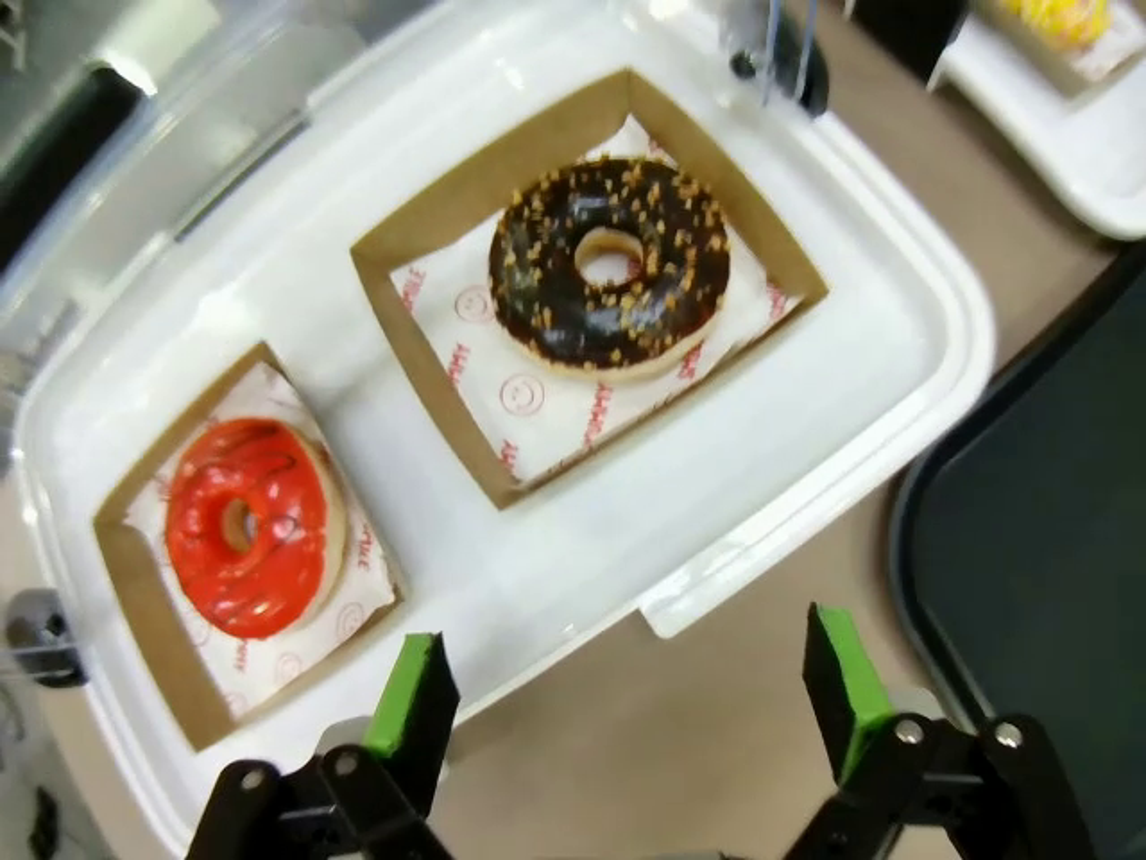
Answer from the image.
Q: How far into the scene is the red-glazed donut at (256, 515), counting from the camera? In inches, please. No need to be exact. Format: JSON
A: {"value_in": 9}
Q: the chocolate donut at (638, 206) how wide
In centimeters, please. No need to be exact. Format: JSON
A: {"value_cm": 9}
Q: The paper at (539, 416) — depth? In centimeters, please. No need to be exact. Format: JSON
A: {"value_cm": 26}
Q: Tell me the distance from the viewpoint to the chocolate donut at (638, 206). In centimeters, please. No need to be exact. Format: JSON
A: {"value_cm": 23}
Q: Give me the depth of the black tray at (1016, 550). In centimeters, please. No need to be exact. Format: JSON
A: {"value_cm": 22}
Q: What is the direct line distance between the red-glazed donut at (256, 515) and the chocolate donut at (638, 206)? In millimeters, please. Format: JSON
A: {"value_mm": 191}
